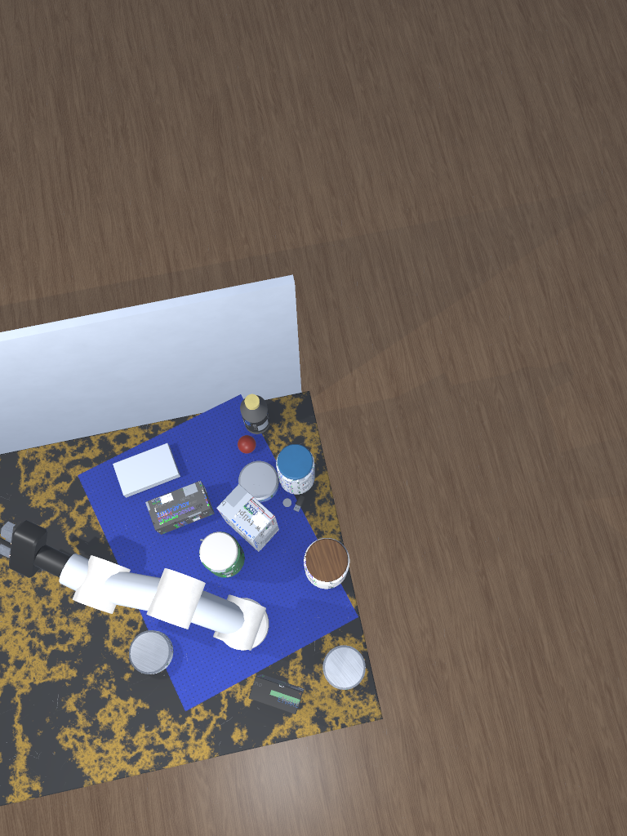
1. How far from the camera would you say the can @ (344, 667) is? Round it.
1.7 metres
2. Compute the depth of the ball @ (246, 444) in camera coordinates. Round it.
1.8 metres
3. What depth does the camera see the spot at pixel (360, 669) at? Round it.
1.7 metres
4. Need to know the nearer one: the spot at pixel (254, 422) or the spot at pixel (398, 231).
The spot at pixel (254, 422)
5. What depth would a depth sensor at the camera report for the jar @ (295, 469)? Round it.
1.6 metres
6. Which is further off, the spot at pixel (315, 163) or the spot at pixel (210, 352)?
The spot at pixel (315, 163)
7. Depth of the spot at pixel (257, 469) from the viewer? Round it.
1.8 metres
